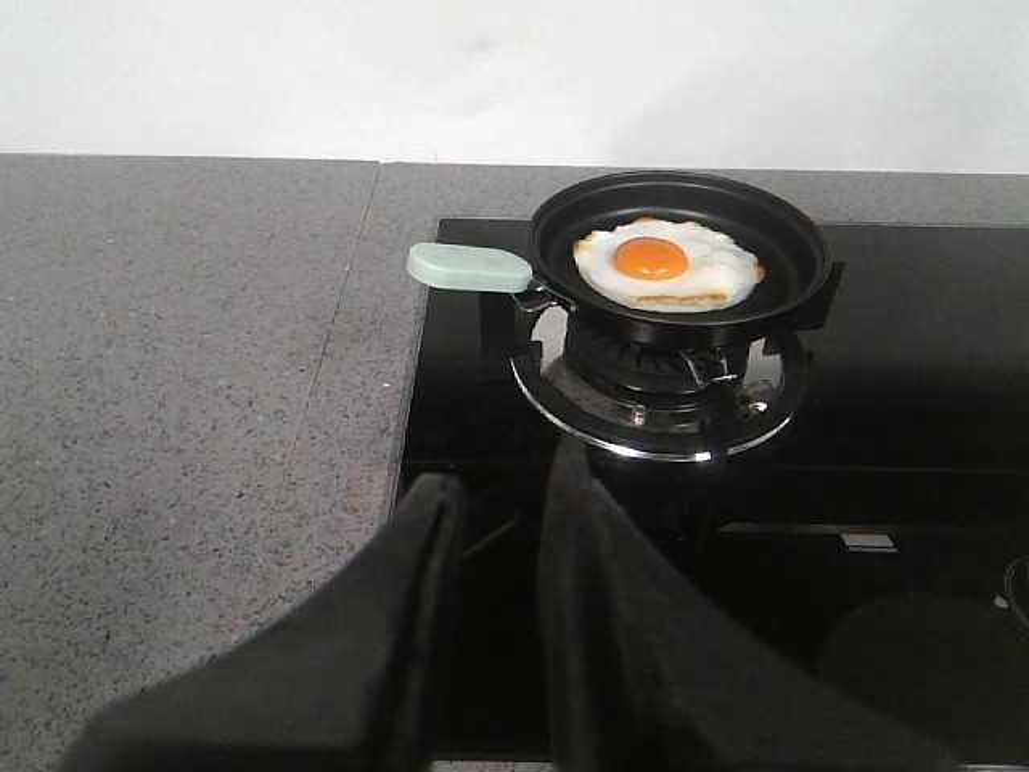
- What's the range from the camera to the egg located at column 651, row 264? Reply in plain English.
- Roughly 0.437 meters from the viewpoint.
- longest dimension the pale green handle located at column 444, row 266
Reply in plain English.
- I make the pale green handle located at column 444, row 266 about 0.062 meters.
- depth of the pale green handle located at column 444, row 266
Reply in plain English.
- Maybe 0.362 meters.
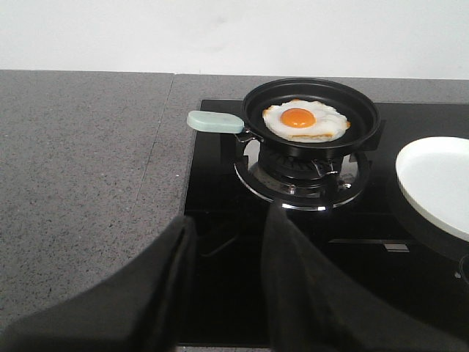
- What's the range from the camera to the pale green handle located at column 204, row 121? Reply in plain English.
- Roughly 0.363 meters from the viewpoint.
- depth of the egg located at column 298, row 120
Reply in plain English.
- Maybe 0.435 meters.
